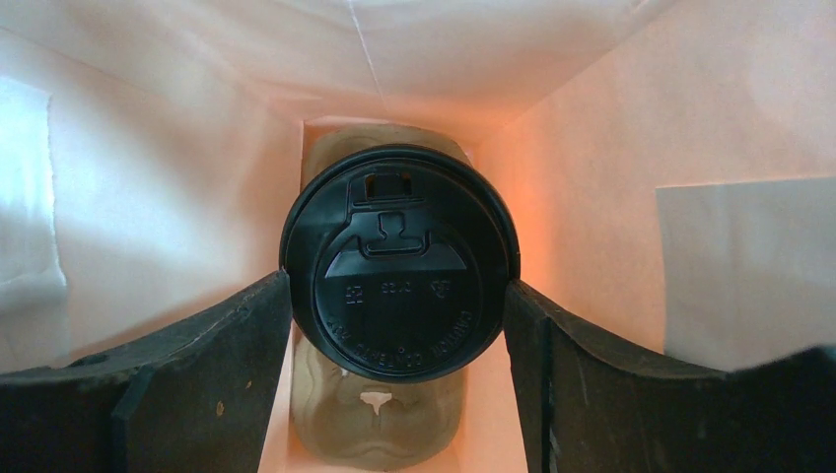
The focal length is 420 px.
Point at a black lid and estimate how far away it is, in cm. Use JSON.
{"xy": [398, 253], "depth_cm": 14.3}
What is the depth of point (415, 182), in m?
0.141
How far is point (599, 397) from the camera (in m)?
0.070
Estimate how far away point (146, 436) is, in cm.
6.9
